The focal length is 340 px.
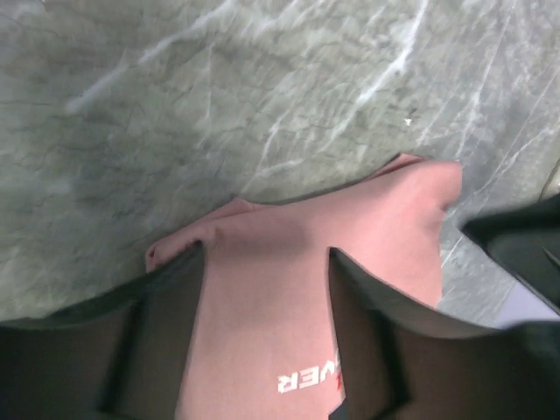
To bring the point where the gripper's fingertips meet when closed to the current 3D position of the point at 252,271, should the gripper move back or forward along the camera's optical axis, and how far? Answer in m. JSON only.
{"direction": "forward", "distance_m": 0.023}

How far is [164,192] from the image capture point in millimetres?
143

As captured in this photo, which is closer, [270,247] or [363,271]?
[363,271]

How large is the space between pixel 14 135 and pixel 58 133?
0.012 meters

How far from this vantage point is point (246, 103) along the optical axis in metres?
0.150

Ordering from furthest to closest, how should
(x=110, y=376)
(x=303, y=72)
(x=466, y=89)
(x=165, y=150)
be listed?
(x=466, y=89) → (x=303, y=72) → (x=165, y=150) → (x=110, y=376)

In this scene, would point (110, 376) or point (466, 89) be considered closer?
point (110, 376)

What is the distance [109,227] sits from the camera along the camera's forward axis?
0.442 feet

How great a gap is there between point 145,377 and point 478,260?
477 mm

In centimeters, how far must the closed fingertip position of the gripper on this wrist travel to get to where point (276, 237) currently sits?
2.9

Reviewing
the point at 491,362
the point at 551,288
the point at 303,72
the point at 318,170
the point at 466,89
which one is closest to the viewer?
the point at 491,362

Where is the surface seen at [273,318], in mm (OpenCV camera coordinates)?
(-3, 57, 184)

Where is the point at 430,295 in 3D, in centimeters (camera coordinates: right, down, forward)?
(12.9, 7.1, 29.0)

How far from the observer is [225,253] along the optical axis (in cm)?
16.5

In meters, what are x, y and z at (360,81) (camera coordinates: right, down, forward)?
(0.045, -0.071, 0.187)

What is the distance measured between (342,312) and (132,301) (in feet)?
0.210

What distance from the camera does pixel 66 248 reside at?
128mm

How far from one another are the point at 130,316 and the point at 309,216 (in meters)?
0.125

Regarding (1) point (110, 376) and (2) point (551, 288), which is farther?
(2) point (551, 288)

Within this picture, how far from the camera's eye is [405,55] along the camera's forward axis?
0.200 meters

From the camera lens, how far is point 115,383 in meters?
0.069

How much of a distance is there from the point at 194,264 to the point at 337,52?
0.123 metres

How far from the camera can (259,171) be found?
0.169m

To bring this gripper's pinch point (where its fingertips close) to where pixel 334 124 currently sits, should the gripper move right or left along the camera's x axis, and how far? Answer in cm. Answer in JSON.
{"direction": "right", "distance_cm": 3.7}

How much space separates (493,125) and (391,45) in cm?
18.5

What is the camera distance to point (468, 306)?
521 mm

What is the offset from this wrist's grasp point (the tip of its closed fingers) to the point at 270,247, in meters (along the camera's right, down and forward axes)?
(0.002, 0.000, 0.026)
